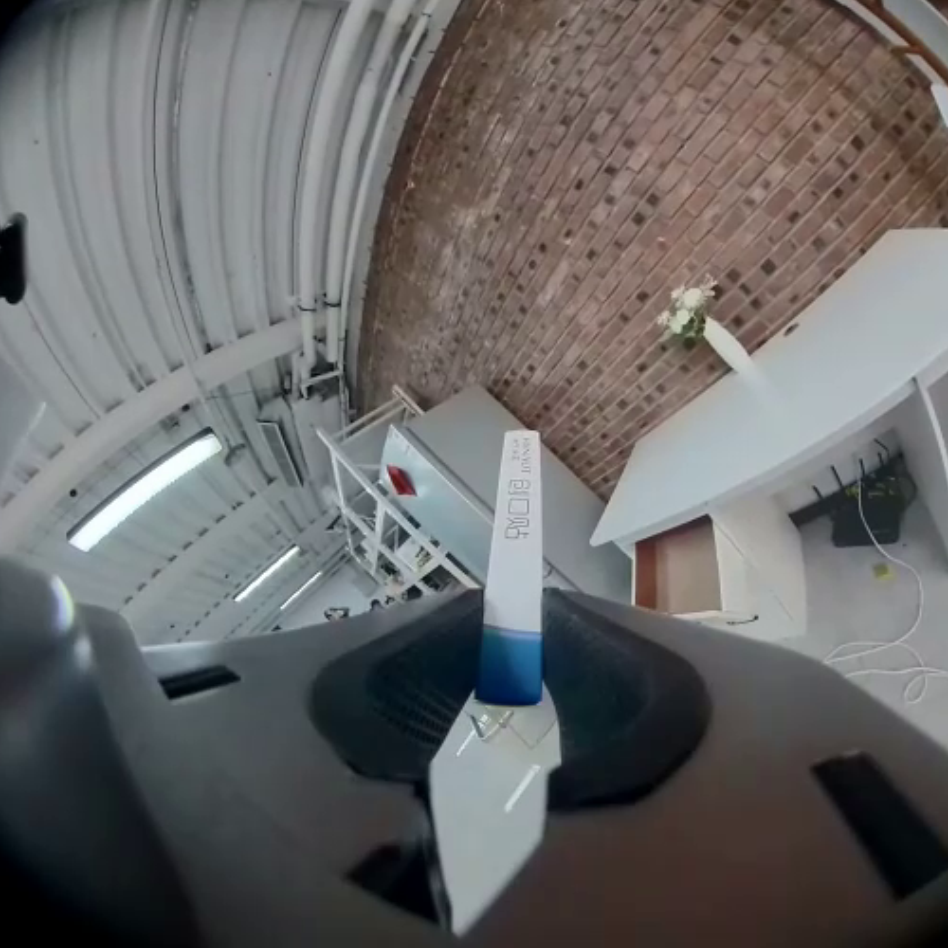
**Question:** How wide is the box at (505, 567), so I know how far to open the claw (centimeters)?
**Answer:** 2.3 centimeters.

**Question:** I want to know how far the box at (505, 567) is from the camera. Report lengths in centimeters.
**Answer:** 11.5 centimeters.

